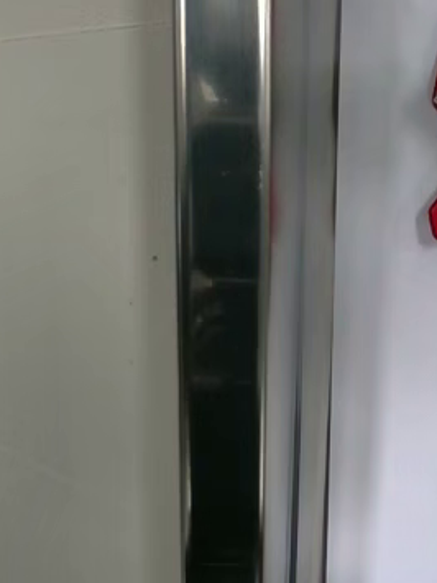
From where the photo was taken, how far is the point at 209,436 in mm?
84

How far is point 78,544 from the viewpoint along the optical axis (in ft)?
0.408

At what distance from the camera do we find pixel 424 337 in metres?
0.109

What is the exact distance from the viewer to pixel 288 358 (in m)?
0.087

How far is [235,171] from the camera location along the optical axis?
77 mm

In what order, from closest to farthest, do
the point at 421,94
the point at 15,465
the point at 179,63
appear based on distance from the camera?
the point at 179,63, the point at 421,94, the point at 15,465

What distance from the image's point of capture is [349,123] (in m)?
0.103

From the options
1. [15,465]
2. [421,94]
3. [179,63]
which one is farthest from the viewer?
[15,465]

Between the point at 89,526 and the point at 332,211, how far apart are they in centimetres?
7.5

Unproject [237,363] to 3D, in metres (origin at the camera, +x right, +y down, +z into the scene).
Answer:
(0.002, 0.009, 0.081)

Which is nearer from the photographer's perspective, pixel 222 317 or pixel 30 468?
pixel 222 317

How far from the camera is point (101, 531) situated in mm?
123

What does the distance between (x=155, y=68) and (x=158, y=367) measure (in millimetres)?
49

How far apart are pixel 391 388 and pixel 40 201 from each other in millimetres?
68

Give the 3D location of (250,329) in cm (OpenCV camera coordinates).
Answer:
(0.4, 0.5, 8.0)

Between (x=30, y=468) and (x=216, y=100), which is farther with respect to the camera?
(x=30, y=468)

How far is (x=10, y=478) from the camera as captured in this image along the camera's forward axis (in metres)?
0.123

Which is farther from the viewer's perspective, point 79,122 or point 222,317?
point 79,122

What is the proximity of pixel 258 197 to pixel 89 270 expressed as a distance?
45mm

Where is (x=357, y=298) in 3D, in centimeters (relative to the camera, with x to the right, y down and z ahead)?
(2.3, 0.1, 10.9)

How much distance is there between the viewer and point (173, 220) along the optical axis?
110mm

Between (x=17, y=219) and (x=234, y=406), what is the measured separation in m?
0.054

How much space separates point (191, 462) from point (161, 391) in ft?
0.107
